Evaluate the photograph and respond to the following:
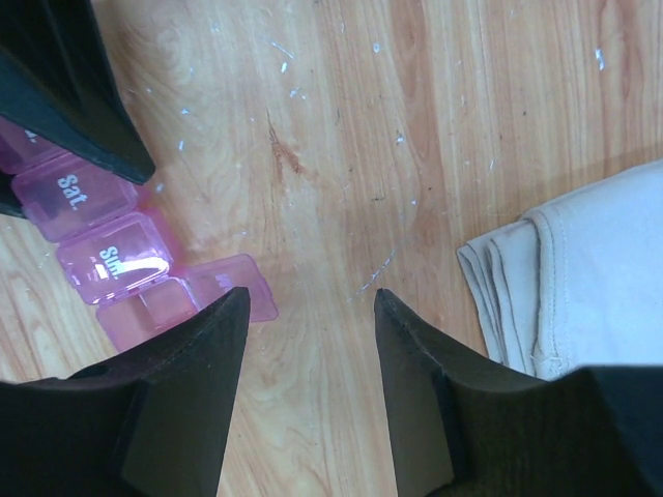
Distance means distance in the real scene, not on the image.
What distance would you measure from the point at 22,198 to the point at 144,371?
11.6cm

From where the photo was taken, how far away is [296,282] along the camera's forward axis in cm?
19.2

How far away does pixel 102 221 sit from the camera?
154mm

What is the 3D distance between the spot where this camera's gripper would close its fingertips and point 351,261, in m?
0.048

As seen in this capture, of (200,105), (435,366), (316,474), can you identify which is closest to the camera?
(435,366)

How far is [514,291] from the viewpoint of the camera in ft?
0.577

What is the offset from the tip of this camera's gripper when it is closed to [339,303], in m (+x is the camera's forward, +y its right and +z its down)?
(0.048, 0.012, 0.009)

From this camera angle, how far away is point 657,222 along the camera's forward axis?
174 millimetres

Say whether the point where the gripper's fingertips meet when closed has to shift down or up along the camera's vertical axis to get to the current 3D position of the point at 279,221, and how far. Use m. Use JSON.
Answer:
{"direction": "up", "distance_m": 0.031}

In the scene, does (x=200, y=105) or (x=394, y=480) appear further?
(x=394, y=480)

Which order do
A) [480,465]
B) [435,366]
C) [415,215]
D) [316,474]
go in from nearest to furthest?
[480,465], [435,366], [415,215], [316,474]

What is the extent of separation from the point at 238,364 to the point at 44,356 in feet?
0.384

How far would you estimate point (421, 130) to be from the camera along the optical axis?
18.1 centimetres

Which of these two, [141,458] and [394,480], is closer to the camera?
[141,458]

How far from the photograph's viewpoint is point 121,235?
15.6cm

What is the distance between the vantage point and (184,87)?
166 mm

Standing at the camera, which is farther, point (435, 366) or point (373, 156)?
point (373, 156)

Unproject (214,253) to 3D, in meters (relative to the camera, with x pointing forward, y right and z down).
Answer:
(0.184, -0.052, 0.003)

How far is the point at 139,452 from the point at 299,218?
0.129 m

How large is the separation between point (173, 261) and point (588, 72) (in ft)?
0.662

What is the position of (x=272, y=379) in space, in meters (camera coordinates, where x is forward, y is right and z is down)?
(0.203, -0.028, 0.067)

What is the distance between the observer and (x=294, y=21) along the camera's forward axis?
164mm

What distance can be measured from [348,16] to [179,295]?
13.7 centimetres

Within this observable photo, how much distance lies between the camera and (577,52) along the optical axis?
0.179 metres

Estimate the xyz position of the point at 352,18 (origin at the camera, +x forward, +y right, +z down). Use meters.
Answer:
(0.166, 0.010, -0.095)

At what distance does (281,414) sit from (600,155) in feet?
0.669

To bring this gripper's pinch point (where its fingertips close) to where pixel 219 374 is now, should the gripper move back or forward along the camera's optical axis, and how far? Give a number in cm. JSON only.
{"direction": "back", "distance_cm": 3.9}
